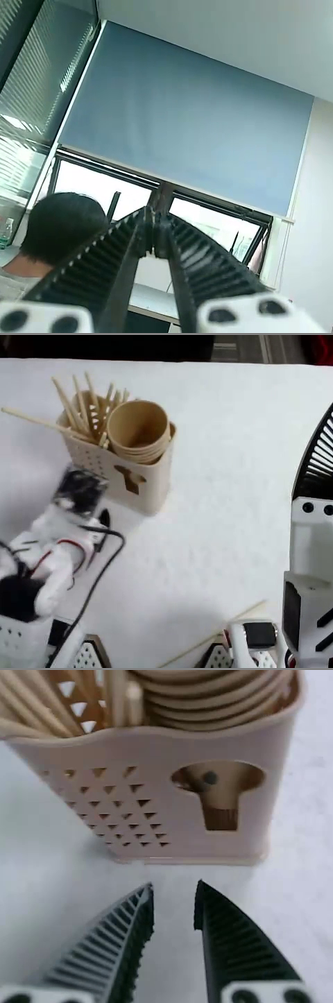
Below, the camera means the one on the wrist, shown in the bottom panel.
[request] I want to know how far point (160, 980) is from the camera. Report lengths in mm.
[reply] 238 millimeters
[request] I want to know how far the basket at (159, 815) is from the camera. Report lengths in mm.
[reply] 209 millimeters
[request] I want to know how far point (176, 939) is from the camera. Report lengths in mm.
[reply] 248 millimeters
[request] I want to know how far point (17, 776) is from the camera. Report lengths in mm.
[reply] 369 millimeters
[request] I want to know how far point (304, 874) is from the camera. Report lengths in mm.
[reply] 243 millimeters
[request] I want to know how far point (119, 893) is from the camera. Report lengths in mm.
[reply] 277 millimeters
